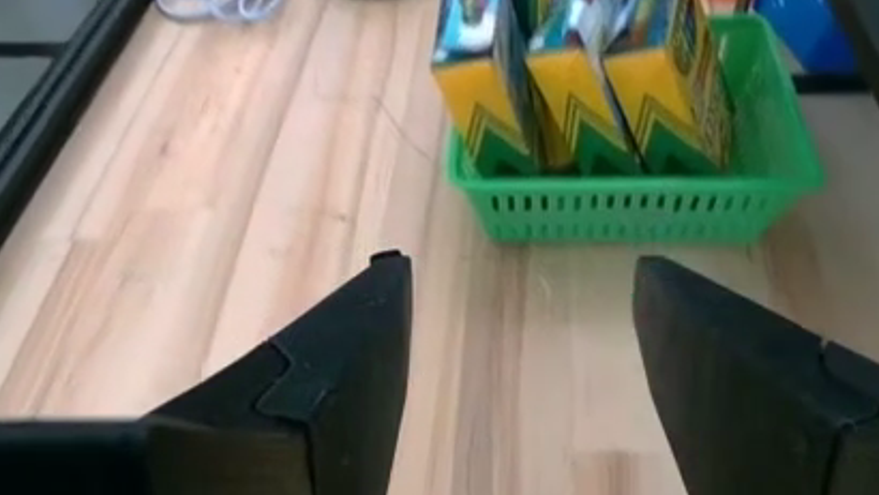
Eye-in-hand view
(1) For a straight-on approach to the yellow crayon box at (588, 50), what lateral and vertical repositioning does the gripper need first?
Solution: Right: 0.038 metres / up: 0.007 metres.
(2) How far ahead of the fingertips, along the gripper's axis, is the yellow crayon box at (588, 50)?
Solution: 0.177 metres.
